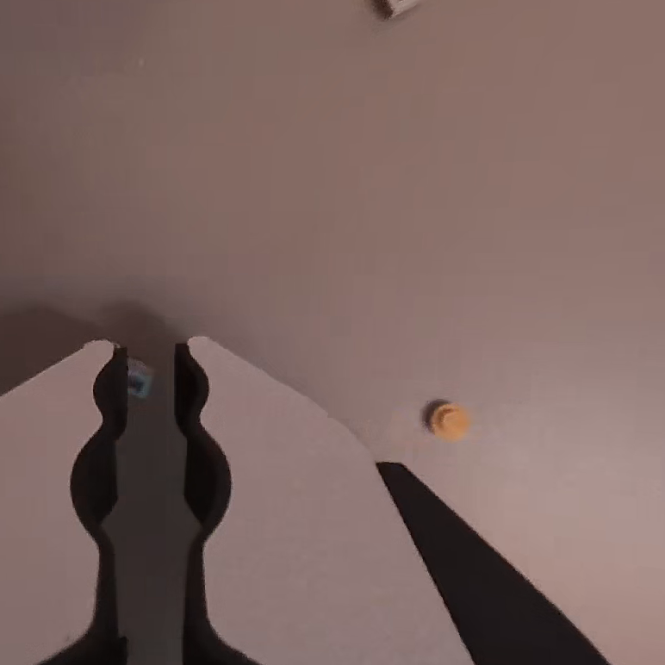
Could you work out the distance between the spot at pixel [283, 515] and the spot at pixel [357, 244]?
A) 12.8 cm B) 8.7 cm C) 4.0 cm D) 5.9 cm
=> B) 8.7 cm
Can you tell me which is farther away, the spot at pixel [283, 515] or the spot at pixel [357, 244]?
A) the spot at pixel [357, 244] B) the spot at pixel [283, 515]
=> A) the spot at pixel [357, 244]
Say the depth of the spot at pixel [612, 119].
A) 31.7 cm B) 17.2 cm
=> B) 17.2 cm
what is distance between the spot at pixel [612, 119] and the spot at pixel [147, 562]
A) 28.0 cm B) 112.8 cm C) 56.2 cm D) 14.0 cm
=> D) 14.0 cm
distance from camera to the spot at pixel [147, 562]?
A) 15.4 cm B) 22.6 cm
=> A) 15.4 cm
